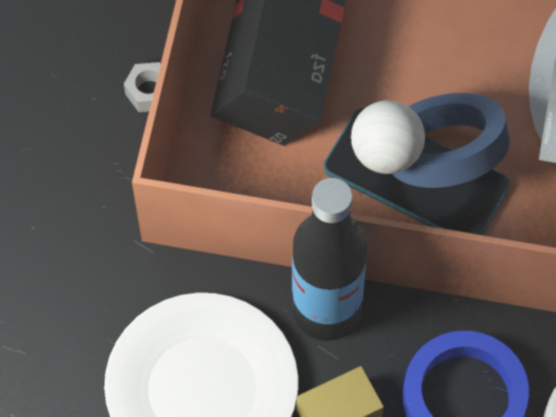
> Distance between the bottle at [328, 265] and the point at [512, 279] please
~19 centimetres.
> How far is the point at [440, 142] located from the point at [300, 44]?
~16 centimetres.
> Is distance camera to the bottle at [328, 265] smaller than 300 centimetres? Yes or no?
Yes.
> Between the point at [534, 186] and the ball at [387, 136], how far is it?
~18 centimetres.
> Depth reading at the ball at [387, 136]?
~165 centimetres.
